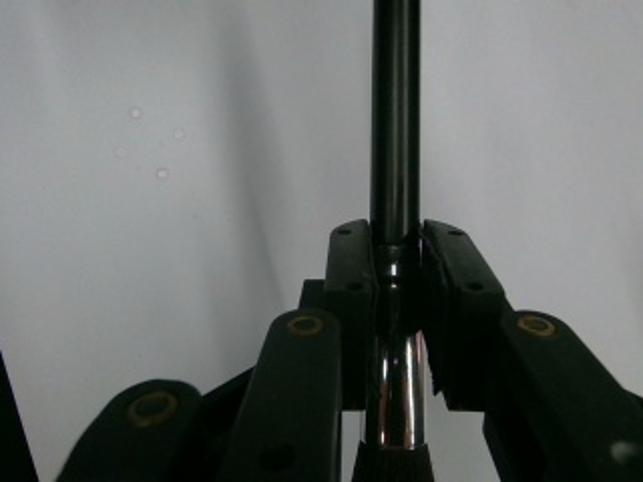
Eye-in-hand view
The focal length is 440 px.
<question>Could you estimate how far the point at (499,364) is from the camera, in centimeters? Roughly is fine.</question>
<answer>7 centimeters</answer>
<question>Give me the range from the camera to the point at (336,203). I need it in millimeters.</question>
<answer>162 millimeters</answer>
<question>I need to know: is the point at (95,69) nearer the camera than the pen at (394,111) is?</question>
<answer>no</answer>
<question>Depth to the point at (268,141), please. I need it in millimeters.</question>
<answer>159 millimeters</answer>
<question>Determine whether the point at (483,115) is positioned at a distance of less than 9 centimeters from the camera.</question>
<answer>no</answer>
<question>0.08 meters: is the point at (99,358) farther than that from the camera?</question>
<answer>yes</answer>
